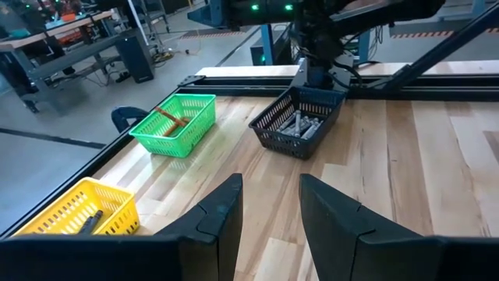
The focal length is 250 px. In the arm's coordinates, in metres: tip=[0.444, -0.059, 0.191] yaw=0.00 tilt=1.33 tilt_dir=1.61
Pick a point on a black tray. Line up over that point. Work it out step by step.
Black tray: pixel (268, 133)
Where the gripper would land: below the image
Error right in the image ≈ -0.005 m
Error up in the image ≈ 0.263 m
Image right, in the arm's axes = (cos(yaw), sin(yaw)) = (cos(0.00), sin(0.00)) = (1.000, 0.000)
Image up, in the arm's axes = (-sin(yaw), cos(yaw)) = (0.000, 1.000)
Move = error right × image right + error up × image up = -0.005 × (1.000, 0.000) + 0.263 × (0.000, 1.000) = (-0.005, 0.263) m
Target = tip + move = (0.444, -0.059) + (-0.005, 0.263) = (0.439, 0.204) m
Length of the move = √((-0.005)² + 0.263²) = 0.263 m
Lined up before the move (within 0.02 m)? 0.263 ≥ 0.02, so no
